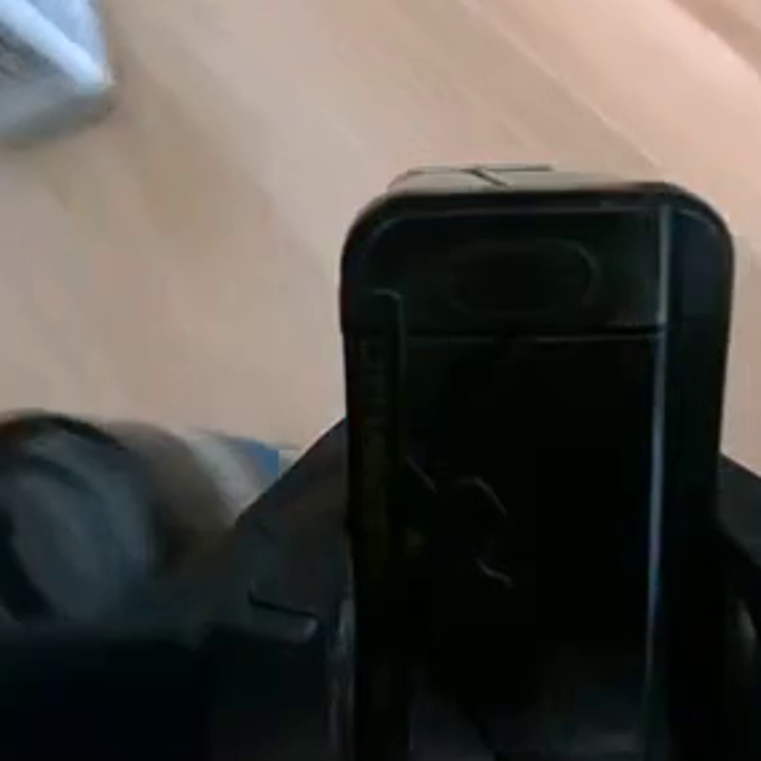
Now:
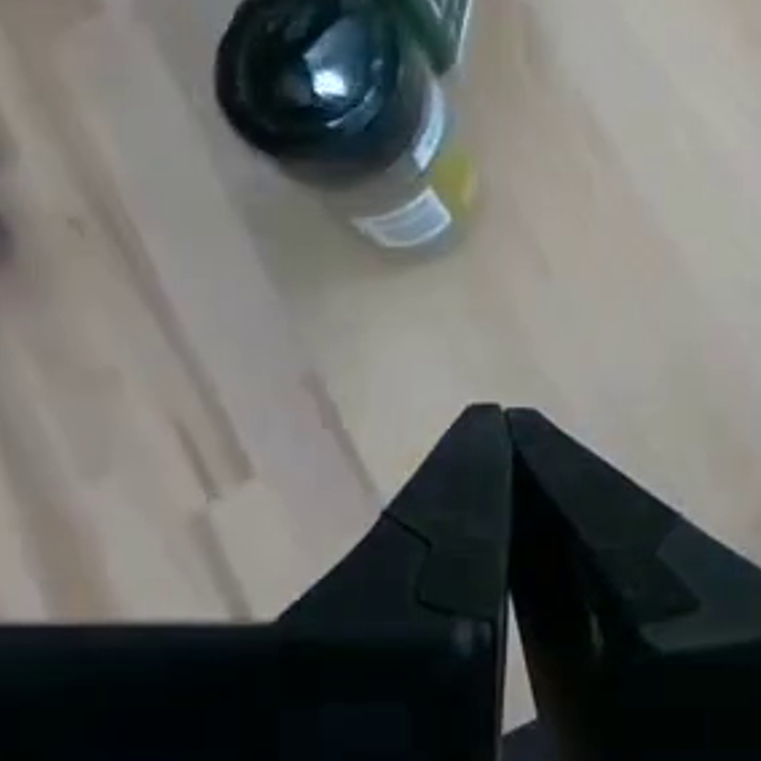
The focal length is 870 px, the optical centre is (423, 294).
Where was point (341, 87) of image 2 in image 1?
out of view
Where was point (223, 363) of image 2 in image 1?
hidden
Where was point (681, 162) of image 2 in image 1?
hidden
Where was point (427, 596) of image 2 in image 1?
on the gripper
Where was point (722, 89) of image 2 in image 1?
hidden
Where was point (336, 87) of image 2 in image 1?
out of view
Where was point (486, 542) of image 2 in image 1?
on the gripper
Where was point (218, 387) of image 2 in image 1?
hidden
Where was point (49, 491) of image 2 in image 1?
out of view
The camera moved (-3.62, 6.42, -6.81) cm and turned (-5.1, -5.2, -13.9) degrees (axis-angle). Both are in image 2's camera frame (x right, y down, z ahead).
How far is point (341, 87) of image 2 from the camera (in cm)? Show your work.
Match in image 1: out of view, so can't triangulate
Estimated depth ≈ 18.4 cm
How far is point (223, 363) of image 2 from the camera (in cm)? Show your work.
Match in image 1: hidden, so can't triangulate
Estimated depth ≈ 44.8 cm
